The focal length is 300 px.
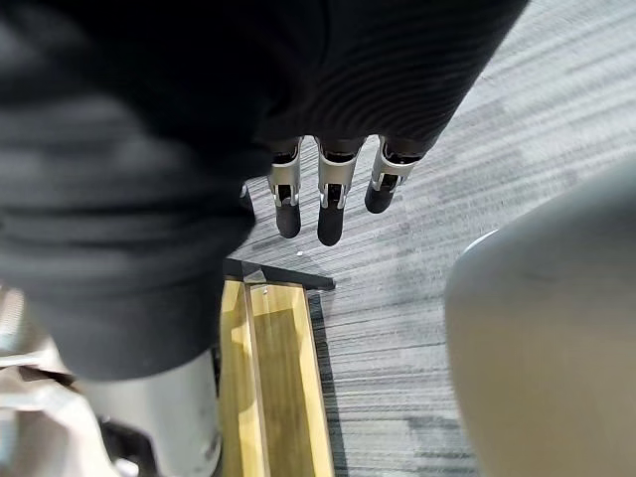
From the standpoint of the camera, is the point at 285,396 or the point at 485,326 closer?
the point at 485,326

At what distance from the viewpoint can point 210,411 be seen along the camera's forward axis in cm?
7.1

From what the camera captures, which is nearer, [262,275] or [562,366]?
[562,366]

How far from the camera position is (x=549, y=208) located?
0.433 feet

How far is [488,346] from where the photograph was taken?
0.597ft

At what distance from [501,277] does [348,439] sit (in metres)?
0.591

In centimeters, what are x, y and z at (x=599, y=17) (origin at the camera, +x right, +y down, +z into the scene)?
(48.9, -39.2, 47.8)

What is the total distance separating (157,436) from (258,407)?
386 mm

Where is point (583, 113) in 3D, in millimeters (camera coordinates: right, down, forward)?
(448, -223, 478)

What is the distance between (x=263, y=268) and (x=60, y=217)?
41.8 centimetres

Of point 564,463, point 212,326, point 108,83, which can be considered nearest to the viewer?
point 108,83

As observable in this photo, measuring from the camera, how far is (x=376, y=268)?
0.618 m

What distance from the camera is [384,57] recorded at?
2.06 inches

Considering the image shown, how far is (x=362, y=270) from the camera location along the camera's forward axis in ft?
2.073

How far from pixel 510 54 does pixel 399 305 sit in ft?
1.660

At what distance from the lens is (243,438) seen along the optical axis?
0.388 metres

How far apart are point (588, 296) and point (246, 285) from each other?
1.263 ft

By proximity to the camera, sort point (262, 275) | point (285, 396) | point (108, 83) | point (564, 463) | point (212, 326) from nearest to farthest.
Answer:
point (108, 83) → point (212, 326) → point (564, 463) → point (262, 275) → point (285, 396)

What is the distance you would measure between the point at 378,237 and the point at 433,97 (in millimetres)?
570

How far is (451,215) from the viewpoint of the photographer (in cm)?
55.9

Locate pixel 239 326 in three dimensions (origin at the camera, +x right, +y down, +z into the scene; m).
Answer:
(-0.097, 0.108, 0.425)

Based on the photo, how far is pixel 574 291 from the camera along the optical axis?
0.365 feet
